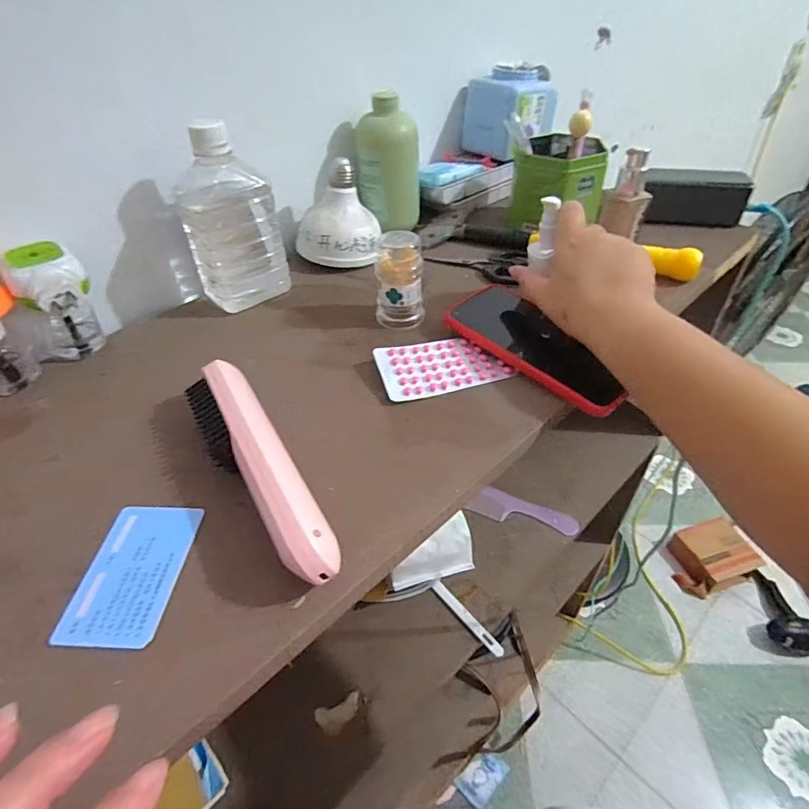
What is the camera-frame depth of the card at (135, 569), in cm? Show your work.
Edges: (49, 644), (203, 511)
Physical size parallel to the image plane ≈ 11.9 cm
Size in the image = sqrt((203 - 49)^2 + (644 - 511)^2) = 203 px
Focal length ≈ 480 px
Distance from the camera = focal length * physical size / size in the image = 480 * 11.9 / 203 = 28.1 cm
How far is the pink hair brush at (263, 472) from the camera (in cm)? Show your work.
Edges: (202, 368), (325, 583)
Physical size parallel to the image plane ≈ 15.9 cm
Size in the image = sqrt((325 - 202)^2 + (583 - 368)^2) = 248 px
Distance from the camera = focal length * physical size / size in the image = 480 * 15.9 / 248 = 30.8 cm
